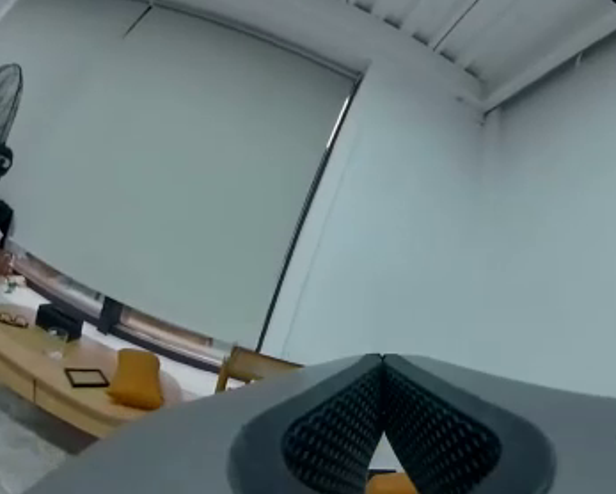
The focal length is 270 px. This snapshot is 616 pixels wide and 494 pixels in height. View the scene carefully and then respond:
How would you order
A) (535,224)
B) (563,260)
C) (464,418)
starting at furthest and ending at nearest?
(535,224) → (563,260) → (464,418)

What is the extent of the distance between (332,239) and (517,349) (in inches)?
43.98

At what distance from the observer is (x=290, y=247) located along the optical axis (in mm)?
1564

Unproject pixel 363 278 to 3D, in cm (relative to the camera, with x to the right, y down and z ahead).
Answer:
(29.2, 17.2, 143.6)

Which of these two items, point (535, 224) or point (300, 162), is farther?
point (300, 162)

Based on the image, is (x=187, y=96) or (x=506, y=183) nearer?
(x=506, y=183)

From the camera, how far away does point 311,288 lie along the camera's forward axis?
1401 millimetres

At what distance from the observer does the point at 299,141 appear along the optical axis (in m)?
1.613

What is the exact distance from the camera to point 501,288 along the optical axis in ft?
3.999

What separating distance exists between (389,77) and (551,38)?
1126 millimetres

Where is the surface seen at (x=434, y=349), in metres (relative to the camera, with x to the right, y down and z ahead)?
(0.730, 0.640, 1.454)

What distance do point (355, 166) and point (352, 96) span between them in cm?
59.3

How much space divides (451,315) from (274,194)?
4.292ft

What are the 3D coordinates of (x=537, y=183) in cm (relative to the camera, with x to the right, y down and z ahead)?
(126.1, -34.6, 111.3)

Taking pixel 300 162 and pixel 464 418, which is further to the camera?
pixel 300 162

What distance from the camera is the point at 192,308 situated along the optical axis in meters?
1.479

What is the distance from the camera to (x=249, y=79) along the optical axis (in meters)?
1.597

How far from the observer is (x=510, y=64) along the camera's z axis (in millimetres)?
1279

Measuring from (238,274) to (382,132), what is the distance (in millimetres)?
1186

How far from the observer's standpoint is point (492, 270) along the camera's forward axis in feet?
4.315

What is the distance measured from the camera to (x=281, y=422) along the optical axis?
0.213ft

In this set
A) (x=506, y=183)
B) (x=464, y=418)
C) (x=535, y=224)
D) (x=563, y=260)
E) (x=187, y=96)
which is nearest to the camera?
(x=464, y=418)

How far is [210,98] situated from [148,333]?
1.446 m
